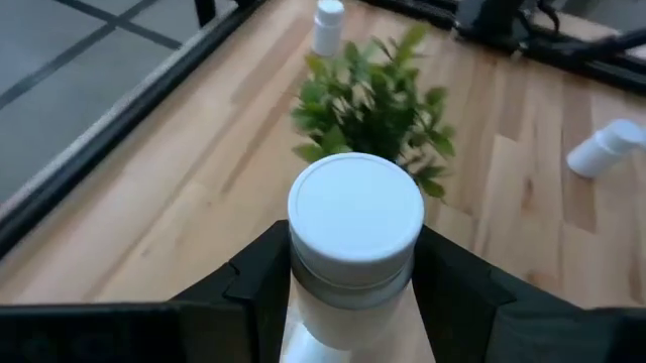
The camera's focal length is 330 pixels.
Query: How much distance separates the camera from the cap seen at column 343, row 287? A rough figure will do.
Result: I'd say 9 cm.
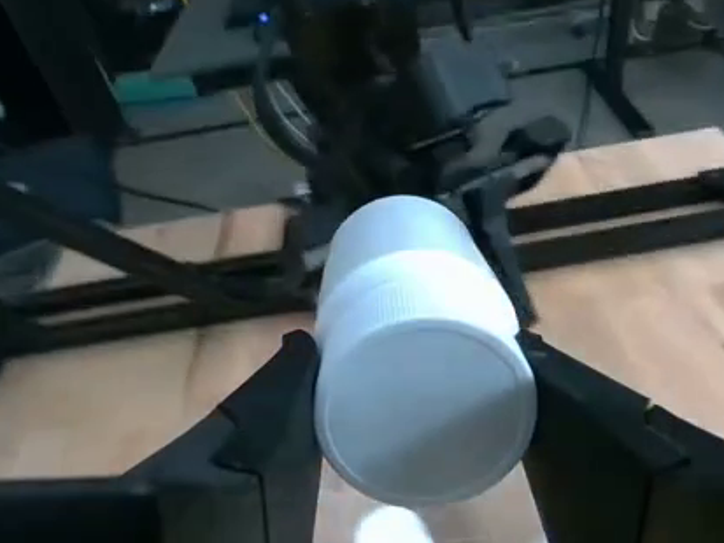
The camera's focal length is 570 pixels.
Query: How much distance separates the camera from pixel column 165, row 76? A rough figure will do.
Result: I'd say 96 cm.
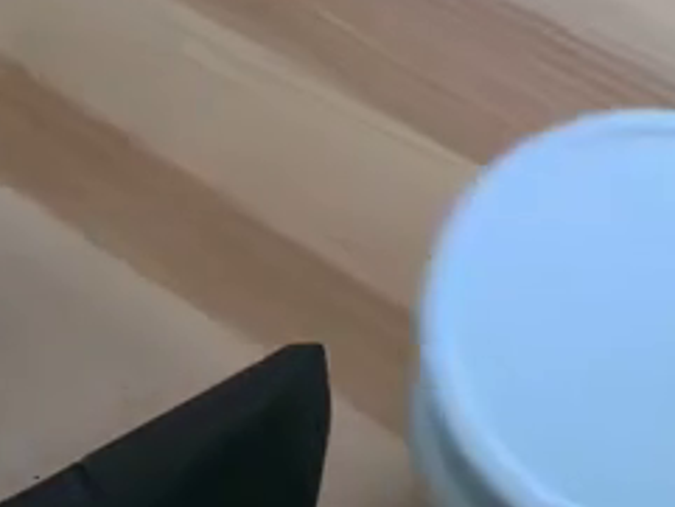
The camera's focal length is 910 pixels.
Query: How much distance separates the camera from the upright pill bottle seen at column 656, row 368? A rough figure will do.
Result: I'd say 6 cm.
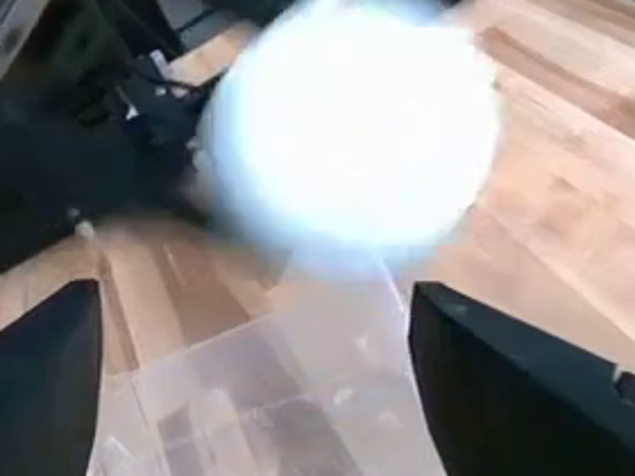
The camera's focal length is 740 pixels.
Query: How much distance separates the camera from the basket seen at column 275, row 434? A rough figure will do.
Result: I'd say 38 cm.
